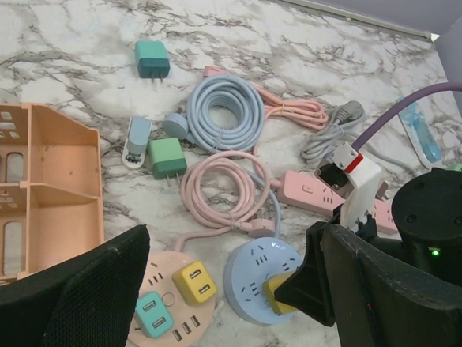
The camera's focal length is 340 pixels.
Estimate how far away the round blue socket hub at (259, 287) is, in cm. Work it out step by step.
Real size: about 10.6 cm
Edge pixels: (255, 322), (267, 237)
Size in the image = sqrt((267 - 255)^2 + (322 - 237)^2) = 86 px
Depth = focal length * real size / size in the image = 340 * 10.6 / 86 = 41.9 cm
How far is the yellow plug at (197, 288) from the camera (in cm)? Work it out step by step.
Real size: about 4.0 cm
Edge pixels: (184, 267), (205, 301)
Size in the image = sqrt((205 - 184)^2 + (301 - 267)^2) = 40 px
Depth = focal length * real size / size in the image = 340 * 4.0 / 40 = 34.0 cm
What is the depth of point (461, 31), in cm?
83.8
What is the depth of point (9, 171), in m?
0.377
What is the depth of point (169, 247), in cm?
42.4
